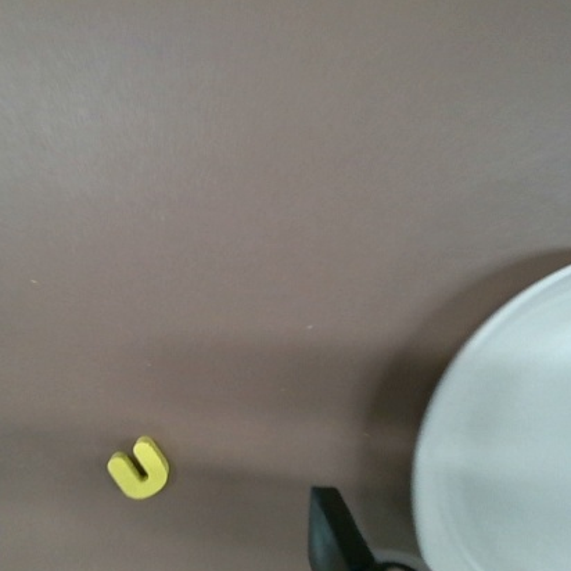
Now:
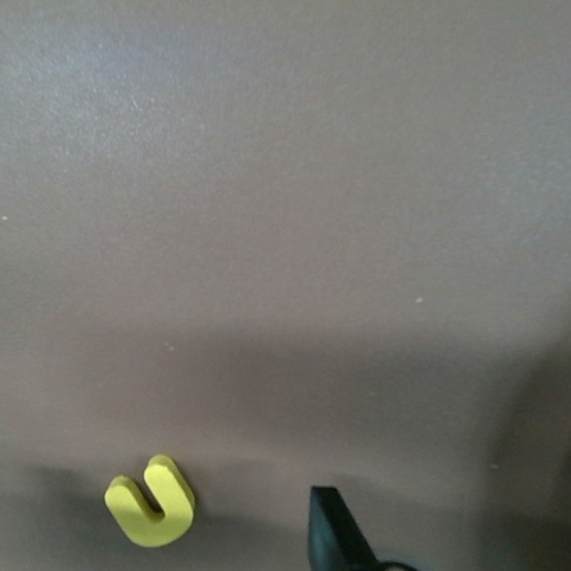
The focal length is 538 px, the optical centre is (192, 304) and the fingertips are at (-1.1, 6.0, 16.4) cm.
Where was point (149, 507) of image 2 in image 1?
[138, 472]
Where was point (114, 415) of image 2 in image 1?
[112, 410]
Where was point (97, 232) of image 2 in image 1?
[96, 288]
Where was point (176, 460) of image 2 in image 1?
[155, 439]
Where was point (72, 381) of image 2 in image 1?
[82, 389]
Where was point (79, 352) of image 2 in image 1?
[87, 369]
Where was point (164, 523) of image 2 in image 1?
[148, 482]
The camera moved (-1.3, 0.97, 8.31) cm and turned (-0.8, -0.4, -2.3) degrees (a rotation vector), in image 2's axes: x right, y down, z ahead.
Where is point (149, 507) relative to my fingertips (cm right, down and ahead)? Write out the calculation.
In image 1: (138, 472)
Lens distortion: small
Without the rotation = (138, 472) rotated by (0.8, 0.4, 2.3) degrees = (135, 461)
Parallax in y = 461 − 507 = -46 px
Pixels from centre = 461 − 304 = 157 px
Depth = (focal length × move down − pixels from centre × move ahead) ÷ parallax = (538 × 0.97 − 157 × 8.31) ÷ (-46) = (521.86 − 1304.67) ÷ (-46) = -782.81 ÷ (-46) = 17.0 cm
Right of the camera = (x − centre x) × depth ÷ focal length = (149 − 192) × 17.0 ÷ 538 = -1.4 cm
Down from the camera = (y − centre y) × depth ÷ focal length = (507 − 304) × 17.0 ÷ 538 = 6.4 cm
From the fingertips = (right, down, depth) − fingertips = (-1.4, 6.4, 17.0) − (-1.1, 6.0, 16.4) = (-0.3, 0.4, 0.6) cm
Would the fingertips close on that exact spot? yes
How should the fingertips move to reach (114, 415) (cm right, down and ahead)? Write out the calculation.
In image 1: (112, 410)
Lens distortion: small
Without the rotation = (112, 410) rotated by (0.8, 0.4, 2.3) degrees = (112, 399)
Parallax in y = 399 − 415 = -16 px
Pixels from centre = 399 − 304 = 95 px
Depth = (focal length × move down − pixels from centre × move ahead) ÷ parallax = (538 × 0.97 − 95 × 8.31) ÷ (-16) = (521.86 − 789.45) ÷ (-16) = -267.59 ÷ (-16) = 16.7 cm
Right of the camera = (x − centre x) × depth ÷ focal length = (114 − 192) × 16.7 ÷ 538 = -2.4 cm
Down from the camera = (y − centre y) × depth ÷ focal length = (415 − 304) × 16.7 ÷ 538 = 3.4 cm
From the fingertips = (right, down, depth) − fingertips = (-2.4, 3.4, 16.7) − (-1.1, 6.0, 16.4) = (-1.3, -2.6, 0.3) cm
Would the fingertips close on that exact spot? no
